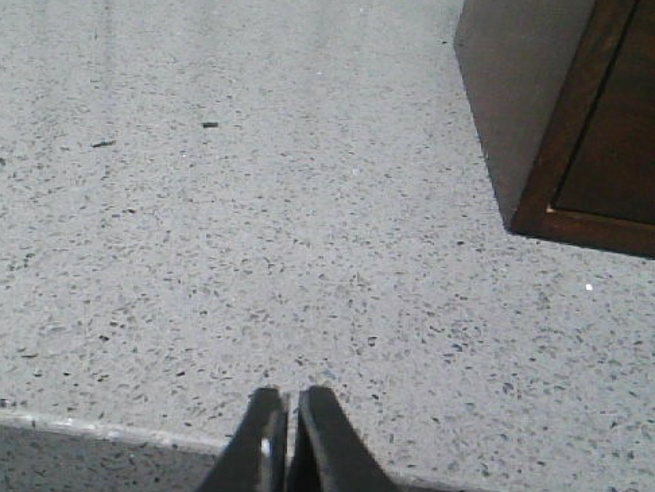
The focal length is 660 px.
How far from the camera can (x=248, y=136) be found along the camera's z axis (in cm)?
31.8

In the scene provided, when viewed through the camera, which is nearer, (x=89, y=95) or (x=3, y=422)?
(x=3, y=422)

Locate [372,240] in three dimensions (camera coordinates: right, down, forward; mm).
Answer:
(17, -2, 259)

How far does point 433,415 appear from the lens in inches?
7.47

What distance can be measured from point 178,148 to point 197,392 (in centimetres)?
14.5

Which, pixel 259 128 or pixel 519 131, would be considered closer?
pixel 519 131

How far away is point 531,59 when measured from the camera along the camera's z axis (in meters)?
0.284

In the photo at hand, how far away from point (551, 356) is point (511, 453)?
4.6cm

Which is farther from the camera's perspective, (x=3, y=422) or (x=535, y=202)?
(x=535, y=202)

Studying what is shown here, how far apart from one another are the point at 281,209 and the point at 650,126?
0.452 feet

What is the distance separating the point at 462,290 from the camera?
240mm

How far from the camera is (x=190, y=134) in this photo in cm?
31.0

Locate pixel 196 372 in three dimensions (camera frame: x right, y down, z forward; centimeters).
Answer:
(-3.8, 3.6, 18.9)

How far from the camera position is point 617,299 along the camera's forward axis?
24.9cm

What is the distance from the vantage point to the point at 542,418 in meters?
0.195

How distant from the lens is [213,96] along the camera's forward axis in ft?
1.150

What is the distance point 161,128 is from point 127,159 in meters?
0.035
